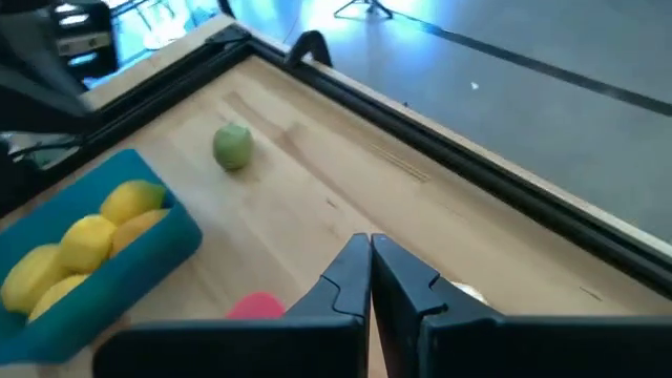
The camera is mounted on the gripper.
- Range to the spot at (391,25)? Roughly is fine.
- About 2.1 metres.
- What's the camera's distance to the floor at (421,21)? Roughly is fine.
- 2.1 metres.
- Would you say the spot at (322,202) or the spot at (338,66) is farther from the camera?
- Probably the spot at (338,66).
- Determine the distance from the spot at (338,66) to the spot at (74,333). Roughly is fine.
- I'd say 1.9 metres.
